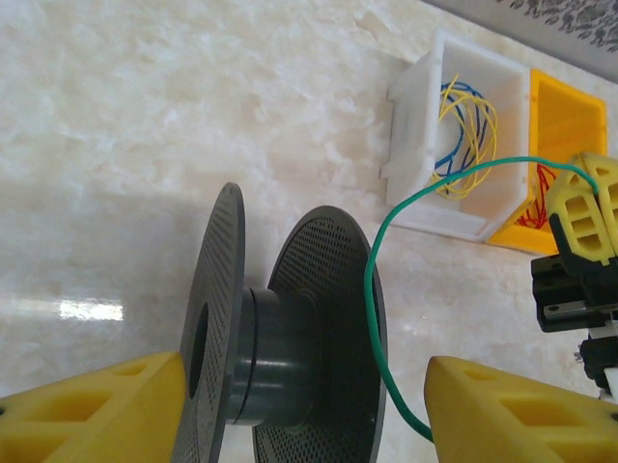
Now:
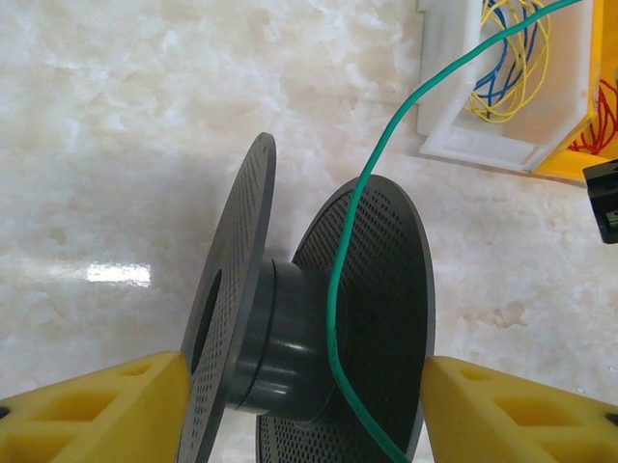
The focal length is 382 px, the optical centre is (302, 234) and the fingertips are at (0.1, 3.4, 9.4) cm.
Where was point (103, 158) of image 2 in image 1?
[102, 217]
